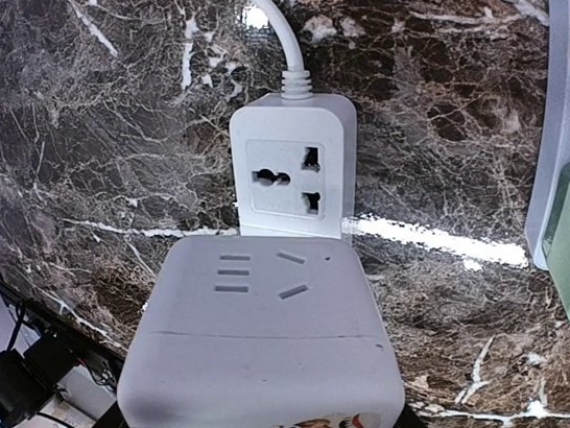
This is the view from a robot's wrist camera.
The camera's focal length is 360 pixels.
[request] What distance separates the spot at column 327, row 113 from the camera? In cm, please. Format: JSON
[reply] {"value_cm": 13.0}
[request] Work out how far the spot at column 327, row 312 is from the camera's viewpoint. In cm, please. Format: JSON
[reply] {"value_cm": 7.6}
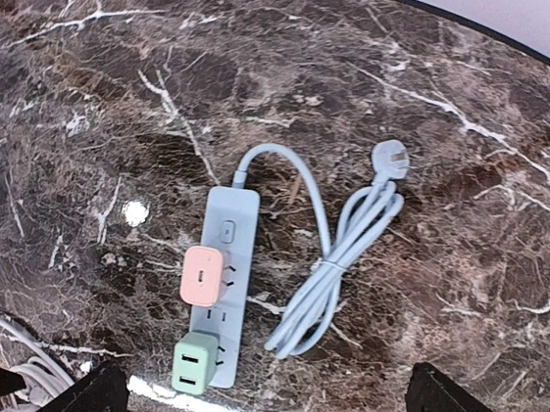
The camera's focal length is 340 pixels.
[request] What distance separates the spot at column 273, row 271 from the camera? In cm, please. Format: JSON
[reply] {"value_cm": 29.9}
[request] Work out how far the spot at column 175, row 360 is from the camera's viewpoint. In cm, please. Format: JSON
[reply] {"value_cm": 21.9}
